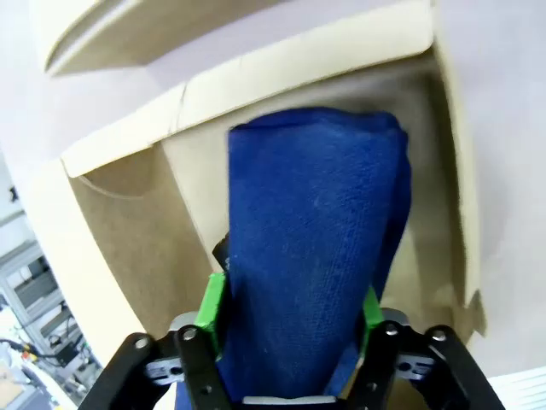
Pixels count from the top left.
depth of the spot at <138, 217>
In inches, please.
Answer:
7.5 in.
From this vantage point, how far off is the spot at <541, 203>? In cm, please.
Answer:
14.1 cm.
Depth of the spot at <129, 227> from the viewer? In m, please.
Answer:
0.182 m.
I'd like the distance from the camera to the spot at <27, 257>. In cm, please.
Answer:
149.4 cm.
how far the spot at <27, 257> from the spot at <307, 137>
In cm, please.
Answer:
209.8 cm.
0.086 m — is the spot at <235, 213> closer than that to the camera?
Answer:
No.
